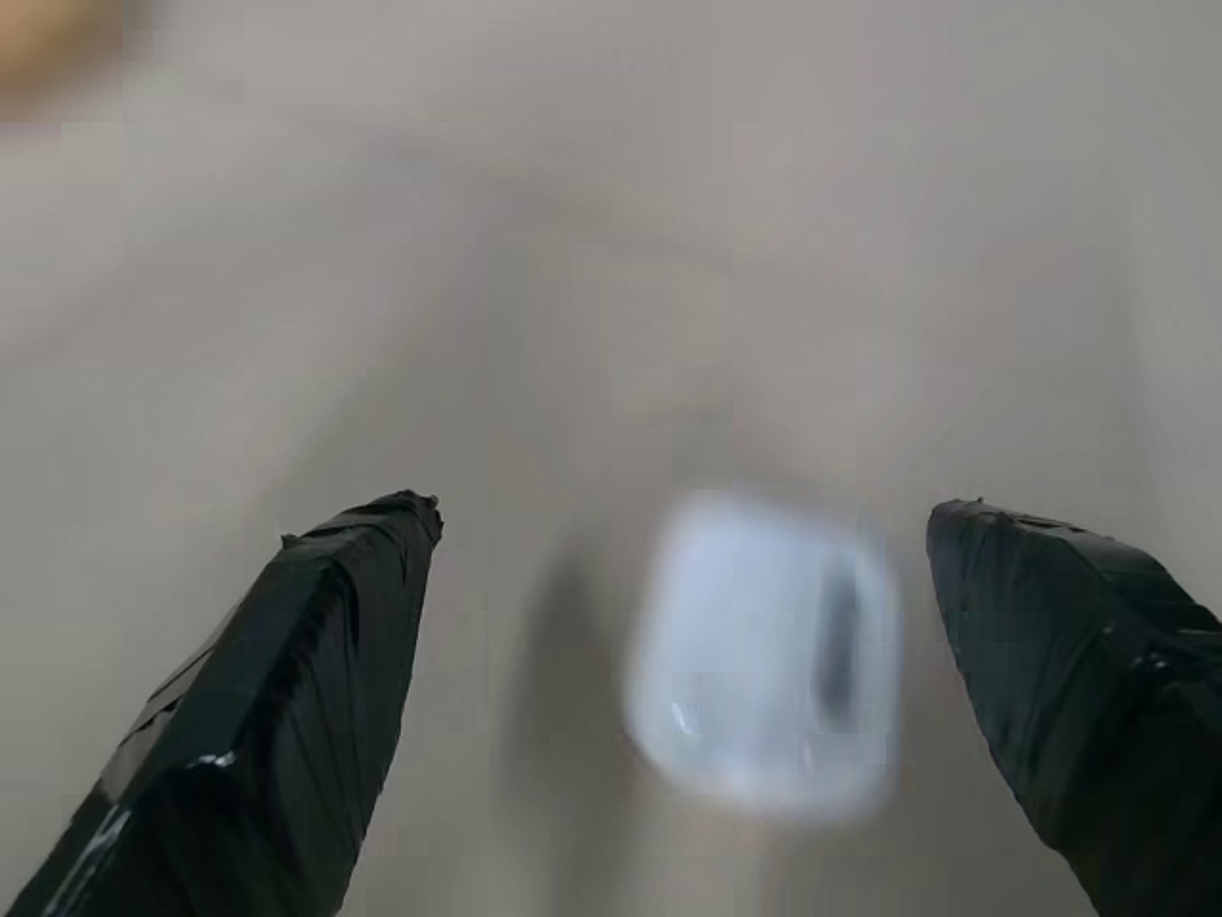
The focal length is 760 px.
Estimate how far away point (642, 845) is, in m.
0.116
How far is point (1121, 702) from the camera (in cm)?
6.3
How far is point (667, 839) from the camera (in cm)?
11.7
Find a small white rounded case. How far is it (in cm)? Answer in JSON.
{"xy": [762, 650], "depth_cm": 13.3}
